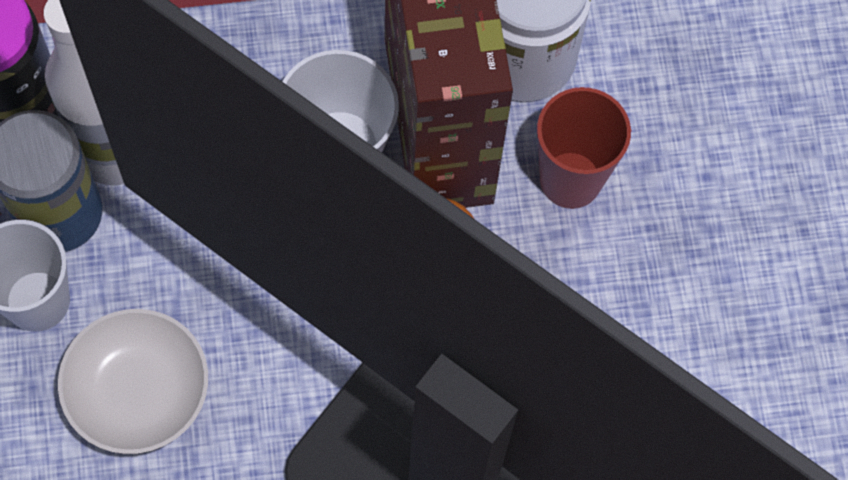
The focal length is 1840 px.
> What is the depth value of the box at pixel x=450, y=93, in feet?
3.9
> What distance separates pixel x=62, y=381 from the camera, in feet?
4.3
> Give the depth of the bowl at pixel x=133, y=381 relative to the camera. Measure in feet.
4.4
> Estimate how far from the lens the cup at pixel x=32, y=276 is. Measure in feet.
4.5
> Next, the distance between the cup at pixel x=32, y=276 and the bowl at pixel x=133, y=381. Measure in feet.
0.4
